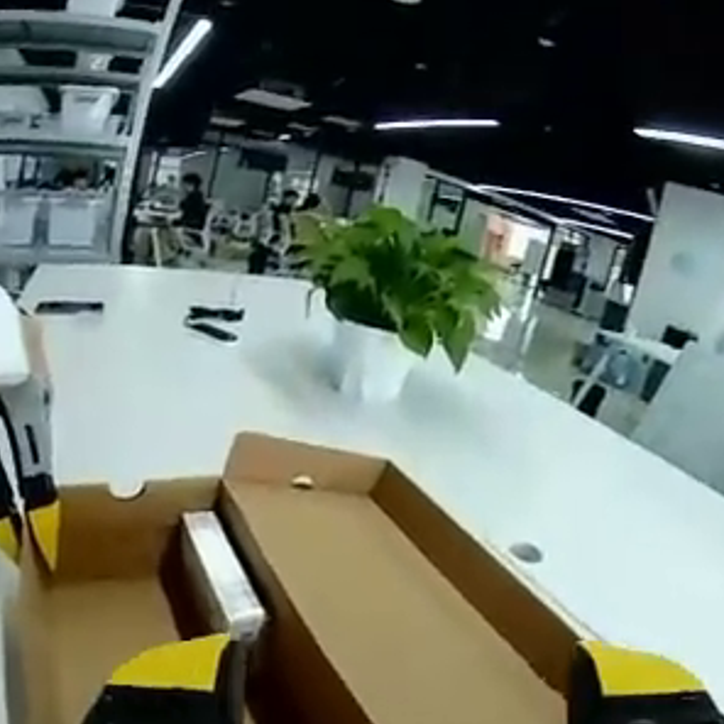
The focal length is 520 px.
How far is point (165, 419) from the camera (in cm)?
64.7
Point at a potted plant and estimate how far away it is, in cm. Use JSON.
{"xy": [404, 289], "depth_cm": 80.2}
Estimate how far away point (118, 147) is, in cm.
189.9
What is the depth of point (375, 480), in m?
0.479
